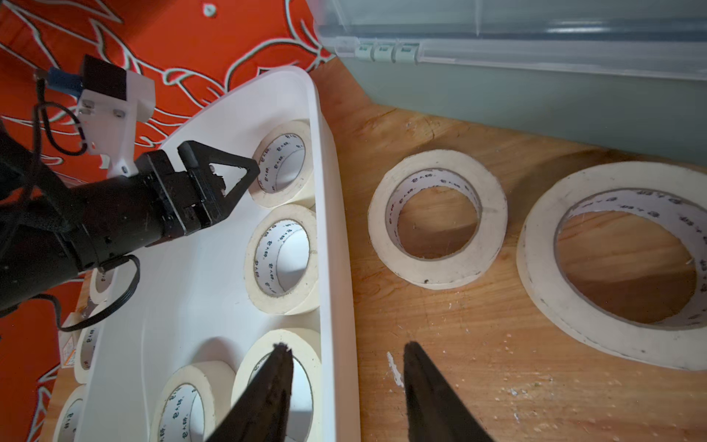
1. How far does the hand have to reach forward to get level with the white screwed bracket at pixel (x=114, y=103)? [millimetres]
180 mm
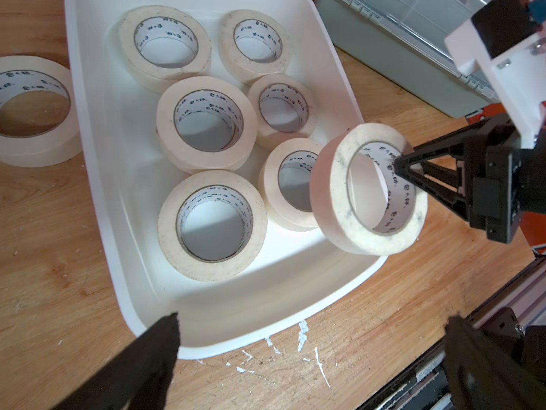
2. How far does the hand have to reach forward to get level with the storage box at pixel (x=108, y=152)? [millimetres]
200 mm
